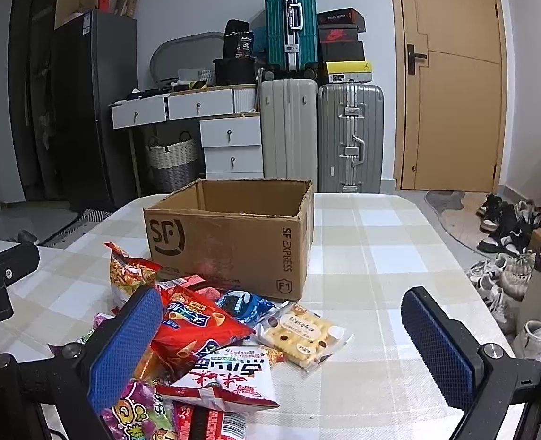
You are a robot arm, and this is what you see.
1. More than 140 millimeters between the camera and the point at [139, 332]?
no
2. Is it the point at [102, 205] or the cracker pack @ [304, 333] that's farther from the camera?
point at [102, 205]
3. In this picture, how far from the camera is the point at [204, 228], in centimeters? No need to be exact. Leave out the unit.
32
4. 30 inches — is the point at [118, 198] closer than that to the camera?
no
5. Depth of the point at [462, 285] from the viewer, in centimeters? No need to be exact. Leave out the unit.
32
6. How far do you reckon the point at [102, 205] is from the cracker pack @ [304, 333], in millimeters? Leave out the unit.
2032
